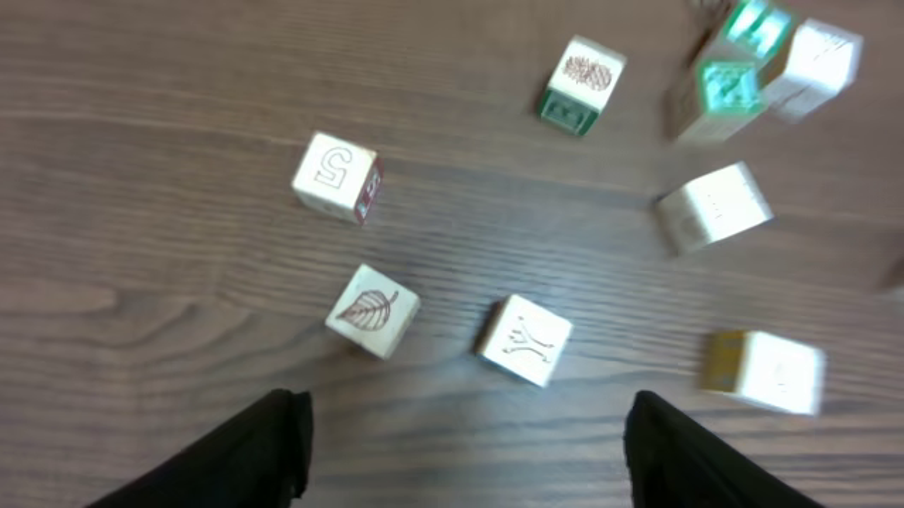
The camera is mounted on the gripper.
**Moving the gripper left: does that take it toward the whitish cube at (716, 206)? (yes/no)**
no

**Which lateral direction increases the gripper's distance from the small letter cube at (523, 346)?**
left

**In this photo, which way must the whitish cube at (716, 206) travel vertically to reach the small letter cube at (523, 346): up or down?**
down

